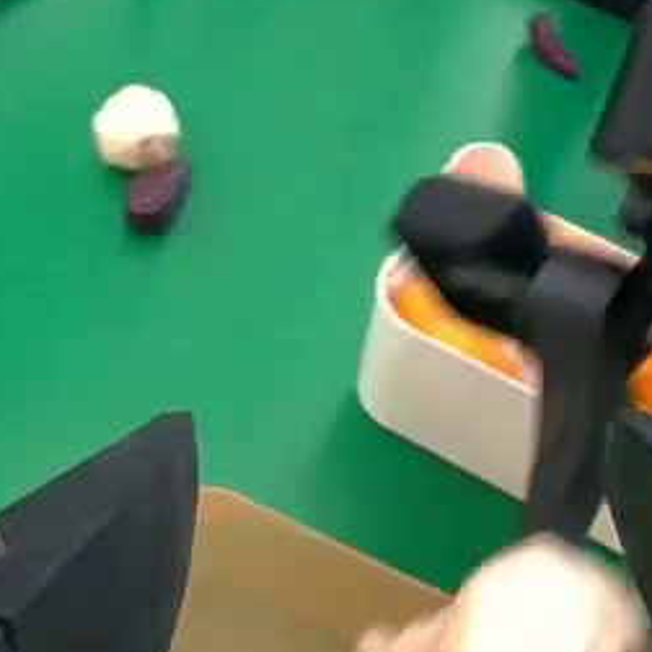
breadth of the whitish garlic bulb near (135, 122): 4.6 cm
